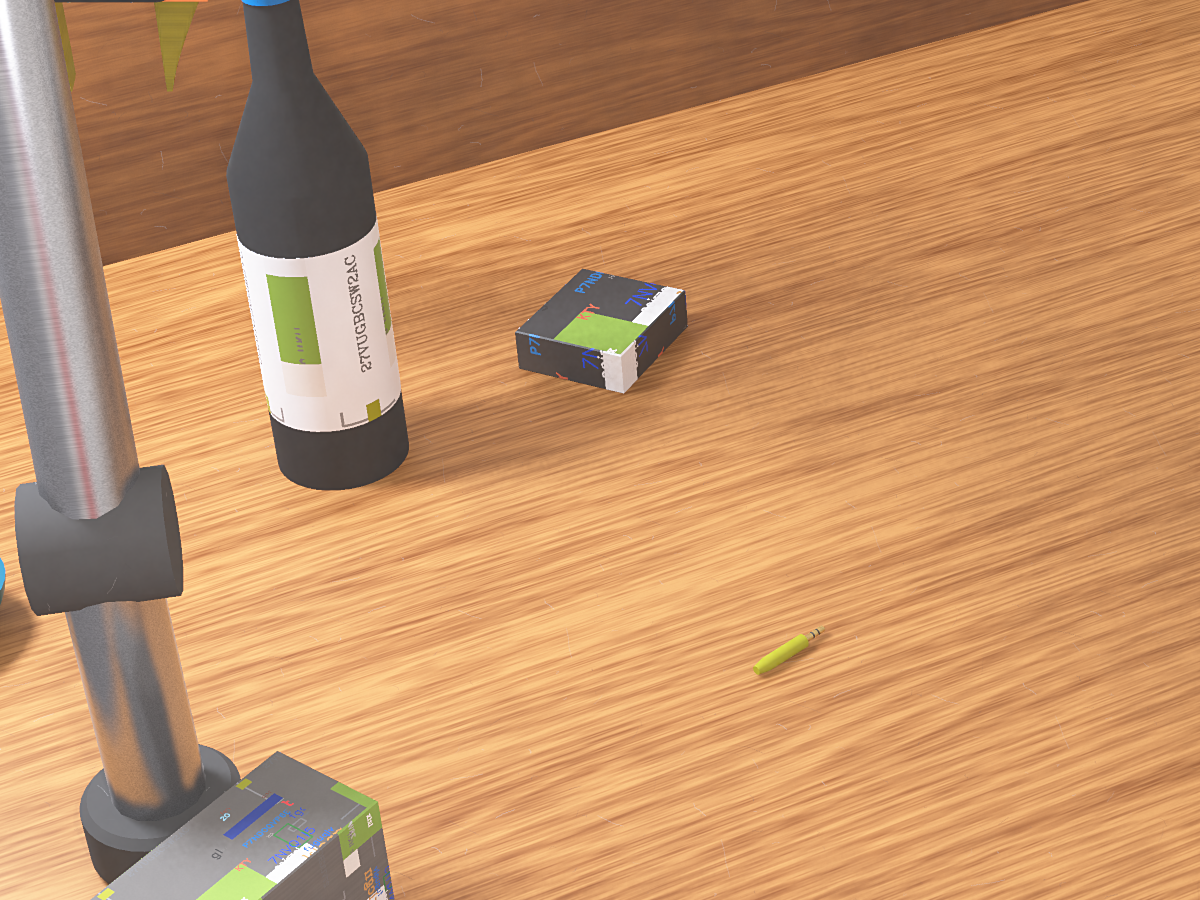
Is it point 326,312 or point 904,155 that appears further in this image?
point 904,155

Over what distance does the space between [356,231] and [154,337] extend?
28.0 centimetres

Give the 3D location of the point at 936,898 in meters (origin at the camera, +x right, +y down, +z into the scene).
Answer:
(0.148, 0.198, 1.081)

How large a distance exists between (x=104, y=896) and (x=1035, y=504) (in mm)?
556

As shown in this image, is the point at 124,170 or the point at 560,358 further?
the point at 124,170

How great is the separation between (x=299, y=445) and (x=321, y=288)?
105 mm

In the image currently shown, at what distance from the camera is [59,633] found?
1.290m

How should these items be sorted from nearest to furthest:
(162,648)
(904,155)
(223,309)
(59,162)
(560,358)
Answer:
1. (59,162)
2. (162,648)
3. (560,358)
4. (223,309)
5. (904,155)

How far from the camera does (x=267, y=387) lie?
1.365 m

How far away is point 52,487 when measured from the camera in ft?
3.347

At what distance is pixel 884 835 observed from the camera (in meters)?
1.116

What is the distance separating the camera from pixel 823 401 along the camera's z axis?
1419 mm

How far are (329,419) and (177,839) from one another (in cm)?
36.2

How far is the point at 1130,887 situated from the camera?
42.42 inches

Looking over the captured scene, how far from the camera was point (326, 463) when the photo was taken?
53.97 inches

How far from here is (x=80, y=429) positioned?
1008mm

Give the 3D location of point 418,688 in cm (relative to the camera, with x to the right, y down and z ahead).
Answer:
(-9.1, 12.0, 122.9)
